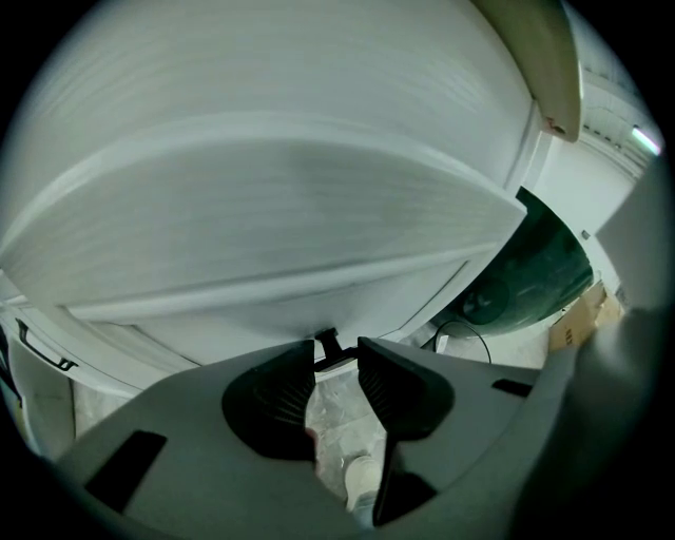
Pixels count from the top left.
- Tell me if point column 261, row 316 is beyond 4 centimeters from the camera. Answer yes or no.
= Yes.
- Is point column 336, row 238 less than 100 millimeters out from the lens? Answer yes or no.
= Yes.
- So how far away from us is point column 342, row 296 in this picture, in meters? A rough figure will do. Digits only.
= 0.10
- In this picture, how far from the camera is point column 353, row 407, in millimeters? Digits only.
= 436
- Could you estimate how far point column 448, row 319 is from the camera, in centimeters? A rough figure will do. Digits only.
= 52
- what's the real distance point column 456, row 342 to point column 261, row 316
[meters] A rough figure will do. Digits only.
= 0.89
